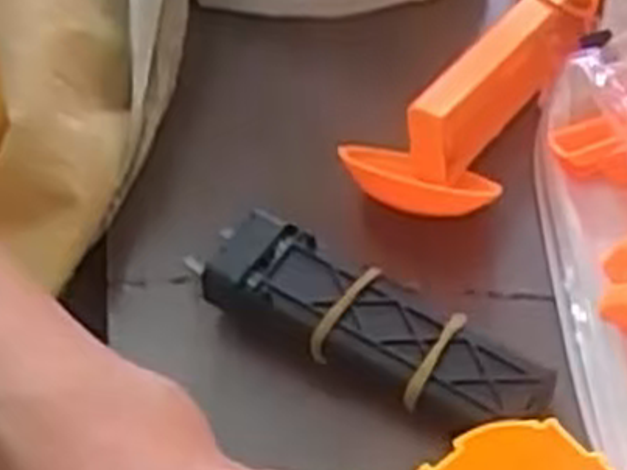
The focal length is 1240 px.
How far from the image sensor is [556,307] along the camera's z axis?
1.303 ft

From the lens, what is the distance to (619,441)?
367 mm

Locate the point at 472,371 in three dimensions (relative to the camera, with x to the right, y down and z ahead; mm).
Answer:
(47, 40, 366)

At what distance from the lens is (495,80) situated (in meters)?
0.44

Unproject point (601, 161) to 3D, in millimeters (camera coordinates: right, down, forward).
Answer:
(101, -26, 430)

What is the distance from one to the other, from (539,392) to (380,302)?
5.6 cm

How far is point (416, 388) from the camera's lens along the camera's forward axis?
36.7cm

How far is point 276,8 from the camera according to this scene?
0.50m

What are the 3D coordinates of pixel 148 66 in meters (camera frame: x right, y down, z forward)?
(-0.057, -0.060, 0.458)

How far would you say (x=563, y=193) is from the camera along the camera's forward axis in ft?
1.38

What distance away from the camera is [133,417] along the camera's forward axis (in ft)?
0.96

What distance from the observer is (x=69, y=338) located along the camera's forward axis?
31.8cm

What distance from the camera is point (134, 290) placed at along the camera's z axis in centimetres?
42.2

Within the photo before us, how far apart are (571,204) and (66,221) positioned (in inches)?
6.52

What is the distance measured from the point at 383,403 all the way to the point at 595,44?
150 mm
